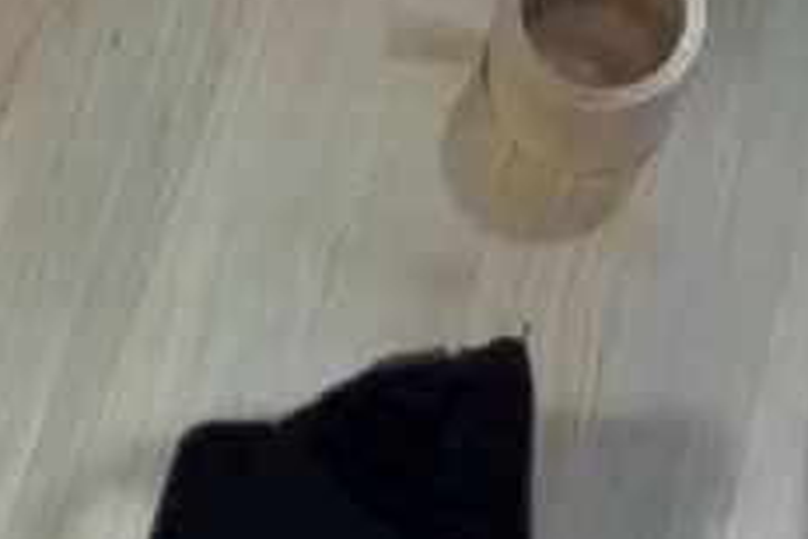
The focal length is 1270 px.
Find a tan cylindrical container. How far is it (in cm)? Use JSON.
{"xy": [603, 8], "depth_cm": 37.6}
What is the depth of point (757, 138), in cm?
39.4
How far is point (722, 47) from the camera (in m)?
0.40
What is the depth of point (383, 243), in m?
0.38
